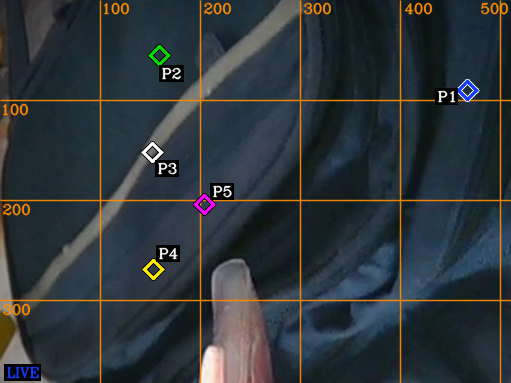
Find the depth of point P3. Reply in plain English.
The photo places point P3 at a depth of 28.8 cm.
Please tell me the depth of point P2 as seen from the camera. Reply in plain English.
The camera sees point P2 at a depth of 29.7 cm.
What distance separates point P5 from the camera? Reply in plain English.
Point P5 sits 26.0 cm from the camera.
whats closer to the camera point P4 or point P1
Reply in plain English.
Of point P1 and point P4, the one nearer the lens is point P1.
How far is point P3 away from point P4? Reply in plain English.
In the real scene, point P3 and point P4 are separated by 4.6 cm, point to point.
